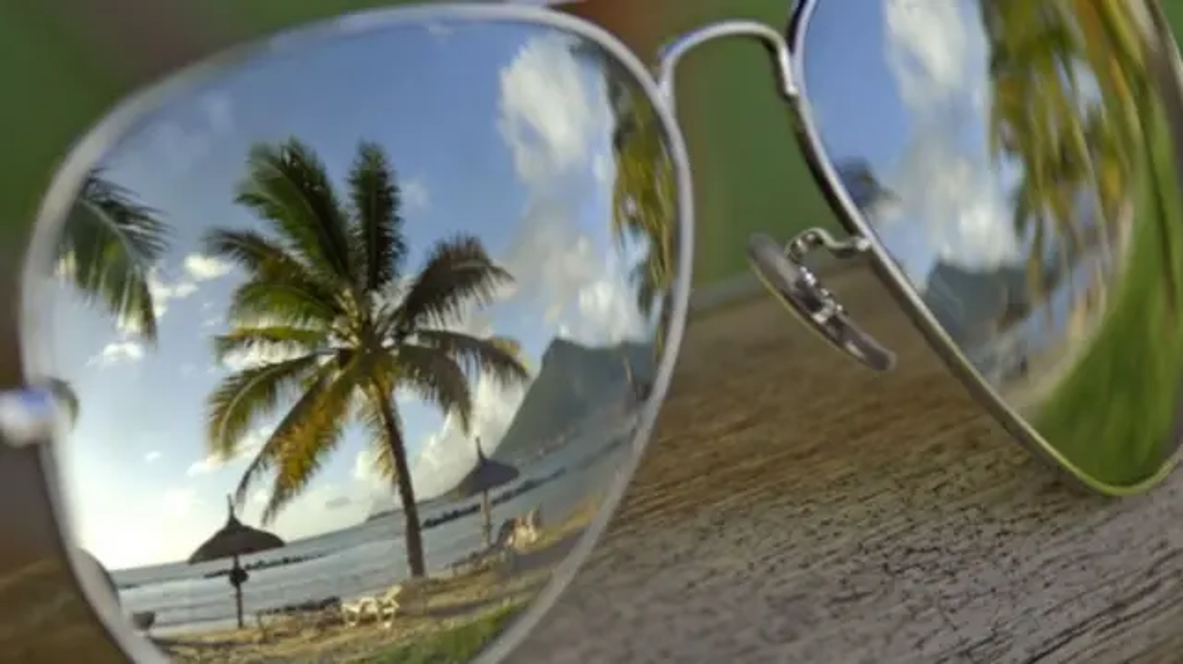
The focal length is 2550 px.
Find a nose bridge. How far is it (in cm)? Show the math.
Position in the image: (719, 34)
Edges: (658, 58), (788, 49)
Apparent size = sqrt((788 - 658)^2 + (58 - 49)^2) = 130 px
Physical size ≈ 1.5 cm
Distance = focal length * physical size / apparent size = 2550 * 1.5 / 130 = 29.4 cm
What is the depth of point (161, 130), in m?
0.25
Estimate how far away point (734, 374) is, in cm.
34.6
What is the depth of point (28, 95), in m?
0.29
